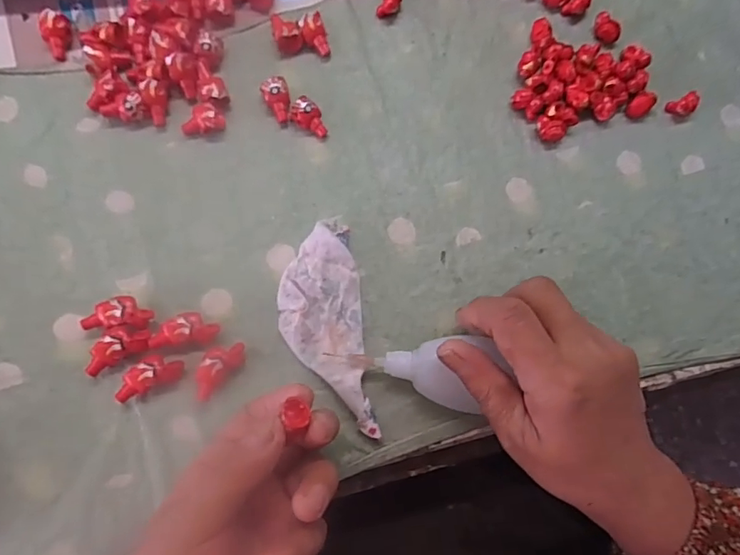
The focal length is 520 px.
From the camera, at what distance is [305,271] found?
1.030 ft

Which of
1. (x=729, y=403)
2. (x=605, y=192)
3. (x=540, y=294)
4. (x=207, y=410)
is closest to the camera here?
(x=540, y=294)

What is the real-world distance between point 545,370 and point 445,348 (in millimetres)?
53

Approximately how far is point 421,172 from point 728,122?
8.65 inches

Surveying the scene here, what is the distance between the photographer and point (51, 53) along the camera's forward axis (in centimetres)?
34.0

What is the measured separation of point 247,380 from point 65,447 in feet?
0.342

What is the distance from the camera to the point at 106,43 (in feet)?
1.095

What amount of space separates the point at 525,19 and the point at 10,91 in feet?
1.084

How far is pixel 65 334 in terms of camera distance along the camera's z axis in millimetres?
309

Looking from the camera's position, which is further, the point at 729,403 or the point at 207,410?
the point at 729,403

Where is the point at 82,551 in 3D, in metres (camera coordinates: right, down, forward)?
(-0.159, 0.153, 0.285)

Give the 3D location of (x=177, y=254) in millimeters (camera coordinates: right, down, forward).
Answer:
(-115, -12, 323)

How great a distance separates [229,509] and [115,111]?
0.241 metres

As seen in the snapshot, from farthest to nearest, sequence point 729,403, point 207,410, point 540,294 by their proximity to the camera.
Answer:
point 729,403 → point 207,410 → point 540,294

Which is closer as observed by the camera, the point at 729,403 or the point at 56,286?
the point at 56,286

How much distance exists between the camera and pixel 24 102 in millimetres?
335

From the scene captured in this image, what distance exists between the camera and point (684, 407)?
1049 millimetres

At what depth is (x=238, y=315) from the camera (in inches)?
12.54

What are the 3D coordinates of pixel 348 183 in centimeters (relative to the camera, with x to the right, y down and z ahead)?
(-1.3, -5.8, 33.8)

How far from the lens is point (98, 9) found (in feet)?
1.142

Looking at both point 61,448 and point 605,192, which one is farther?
point 605,192

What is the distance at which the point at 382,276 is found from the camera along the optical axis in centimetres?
32.8

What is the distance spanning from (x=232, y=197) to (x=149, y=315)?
0.284 feet
